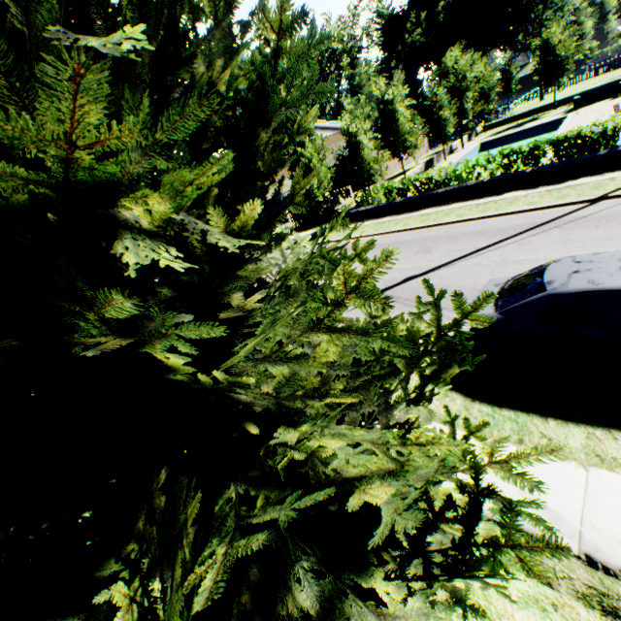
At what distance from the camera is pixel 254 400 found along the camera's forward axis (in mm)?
2350

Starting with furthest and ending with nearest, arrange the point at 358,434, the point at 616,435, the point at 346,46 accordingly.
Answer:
the point at 346,46
the point at 616,435
the point at 358,434

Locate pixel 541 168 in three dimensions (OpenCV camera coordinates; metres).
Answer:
(10.24, -6.29, 13.74)

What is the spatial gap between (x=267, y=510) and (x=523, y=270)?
31.1 feet

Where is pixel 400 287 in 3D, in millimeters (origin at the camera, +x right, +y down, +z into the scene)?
(2974, -756, 10289)

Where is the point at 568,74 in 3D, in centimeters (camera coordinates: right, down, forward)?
(2673, -2452, 3222)

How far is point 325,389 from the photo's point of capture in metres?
2.04

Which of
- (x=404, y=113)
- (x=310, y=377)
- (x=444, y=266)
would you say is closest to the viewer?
(x=310, y=377)

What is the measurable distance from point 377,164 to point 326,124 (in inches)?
1099

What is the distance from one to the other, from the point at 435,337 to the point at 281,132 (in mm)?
1699

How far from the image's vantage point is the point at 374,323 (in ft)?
8.14

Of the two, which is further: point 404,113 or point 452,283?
point 404,113

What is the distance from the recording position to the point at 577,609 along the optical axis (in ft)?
9.71

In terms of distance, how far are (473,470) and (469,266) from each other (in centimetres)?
944

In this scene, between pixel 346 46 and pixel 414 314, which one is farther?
pixel 346 46

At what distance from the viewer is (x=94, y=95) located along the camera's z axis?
2.19 ft

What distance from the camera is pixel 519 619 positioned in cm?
300

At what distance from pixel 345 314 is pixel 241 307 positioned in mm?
8017

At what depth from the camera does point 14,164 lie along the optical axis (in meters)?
1.06

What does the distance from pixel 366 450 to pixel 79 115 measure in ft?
7.61

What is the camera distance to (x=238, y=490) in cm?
200

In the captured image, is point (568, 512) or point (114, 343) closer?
point (114, 343)

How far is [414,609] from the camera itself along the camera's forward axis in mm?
1592
